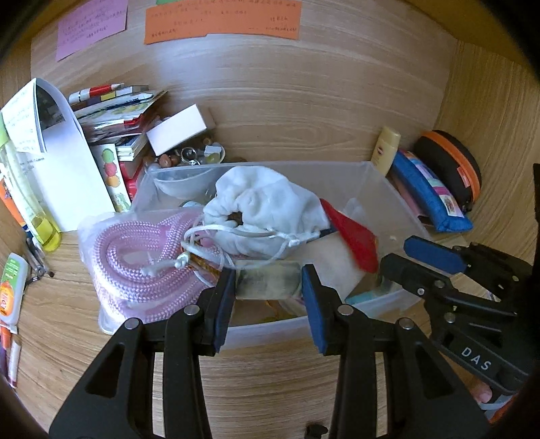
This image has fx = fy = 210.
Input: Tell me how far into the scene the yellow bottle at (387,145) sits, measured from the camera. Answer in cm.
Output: 29.1 cm
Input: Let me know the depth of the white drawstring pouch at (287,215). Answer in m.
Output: 0.118 m
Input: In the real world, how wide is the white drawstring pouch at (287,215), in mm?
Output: 63 mm
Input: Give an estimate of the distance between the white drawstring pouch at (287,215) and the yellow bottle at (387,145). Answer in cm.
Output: 28.0 cm
